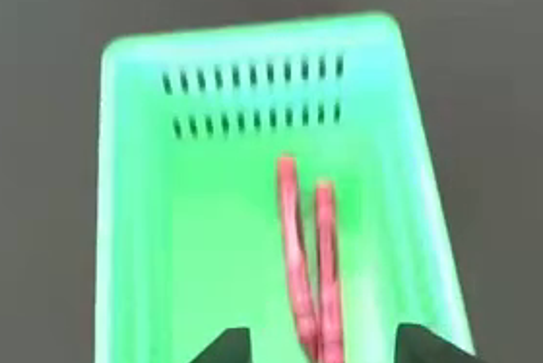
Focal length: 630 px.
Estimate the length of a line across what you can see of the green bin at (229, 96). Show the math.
Physical size: about 11.1 cm
Opposite edges: (97, 230), (445, 230)
Apparent size = 445 - 97 = 348 px
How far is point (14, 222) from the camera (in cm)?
27.6
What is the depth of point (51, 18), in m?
0.325
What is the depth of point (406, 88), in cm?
22.4
